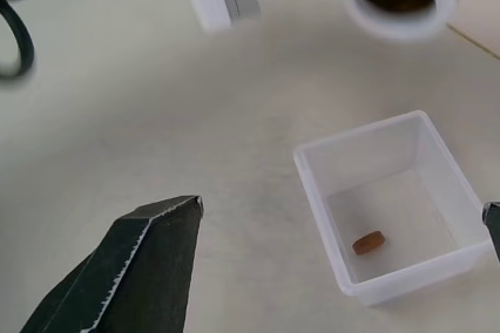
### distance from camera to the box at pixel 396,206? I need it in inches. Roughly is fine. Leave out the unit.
10

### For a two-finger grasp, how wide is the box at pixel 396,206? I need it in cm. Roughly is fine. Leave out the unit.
8

